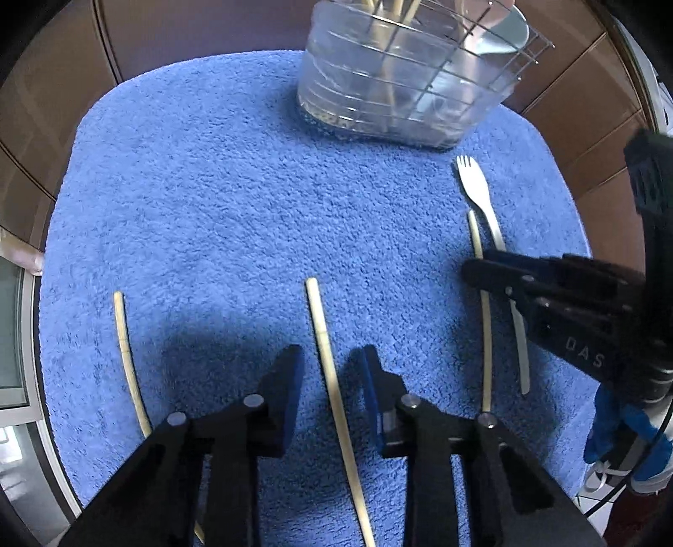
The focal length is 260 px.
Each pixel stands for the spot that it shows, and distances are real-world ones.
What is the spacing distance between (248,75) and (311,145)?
0.345 ft

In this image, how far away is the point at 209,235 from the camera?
4.96 inches

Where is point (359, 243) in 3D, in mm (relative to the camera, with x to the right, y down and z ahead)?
(15, -22, 142)

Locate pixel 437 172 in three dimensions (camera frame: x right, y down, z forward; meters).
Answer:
(0.078, -0.083, 0.169)

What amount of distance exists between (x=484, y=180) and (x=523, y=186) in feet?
0.269

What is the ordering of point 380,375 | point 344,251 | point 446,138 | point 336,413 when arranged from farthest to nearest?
point 446,138, point 344,251, point 336,413, point 380,375

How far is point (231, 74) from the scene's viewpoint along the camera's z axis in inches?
6.12

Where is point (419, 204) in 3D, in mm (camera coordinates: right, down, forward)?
(57, -52, 158)

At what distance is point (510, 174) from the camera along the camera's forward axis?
0.642 ft

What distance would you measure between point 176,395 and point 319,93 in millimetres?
189

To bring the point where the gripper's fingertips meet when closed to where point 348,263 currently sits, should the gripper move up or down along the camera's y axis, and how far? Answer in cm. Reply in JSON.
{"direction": "up", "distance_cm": 4.5}

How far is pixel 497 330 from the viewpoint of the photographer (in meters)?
0.150

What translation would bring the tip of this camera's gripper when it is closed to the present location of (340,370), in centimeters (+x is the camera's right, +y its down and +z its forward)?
(0.4, 0.9, -0.6)

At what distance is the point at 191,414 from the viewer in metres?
0.103

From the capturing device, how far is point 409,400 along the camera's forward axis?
0.254 feet

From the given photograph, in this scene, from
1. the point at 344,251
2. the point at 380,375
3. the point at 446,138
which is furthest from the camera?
the point at 446,138

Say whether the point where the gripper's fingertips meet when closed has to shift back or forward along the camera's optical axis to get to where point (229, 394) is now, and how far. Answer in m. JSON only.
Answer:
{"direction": "back", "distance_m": 0.020}

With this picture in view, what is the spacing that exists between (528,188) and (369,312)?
0.226 m

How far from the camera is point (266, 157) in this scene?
0.143 metres

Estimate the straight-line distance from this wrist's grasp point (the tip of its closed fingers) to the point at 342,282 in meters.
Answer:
0.036

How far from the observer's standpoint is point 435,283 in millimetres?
147

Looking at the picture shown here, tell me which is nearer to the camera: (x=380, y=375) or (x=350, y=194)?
(x=380, y=375)

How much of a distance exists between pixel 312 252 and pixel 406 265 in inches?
2.15

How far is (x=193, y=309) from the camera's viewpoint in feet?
0.380

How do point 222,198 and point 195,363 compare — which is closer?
point 195,363

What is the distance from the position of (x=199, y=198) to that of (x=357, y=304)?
10.8 centimetres
